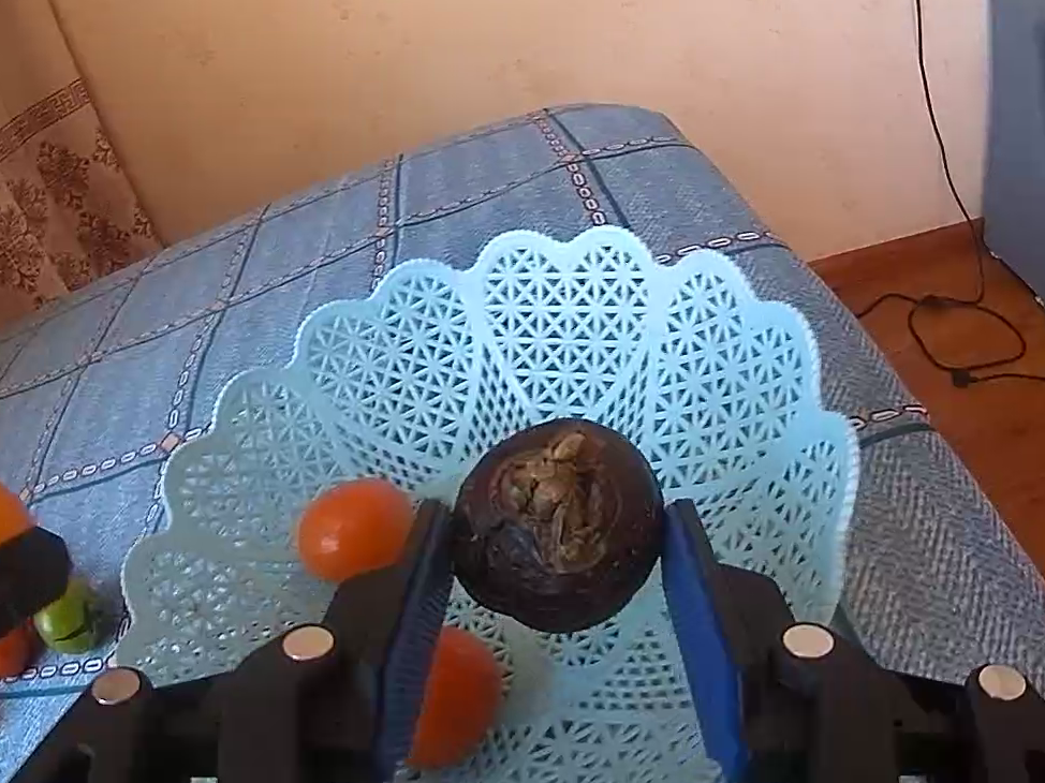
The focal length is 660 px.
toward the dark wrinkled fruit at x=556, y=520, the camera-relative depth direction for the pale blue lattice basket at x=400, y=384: closer
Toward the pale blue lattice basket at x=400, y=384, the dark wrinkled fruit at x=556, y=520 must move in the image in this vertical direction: up.
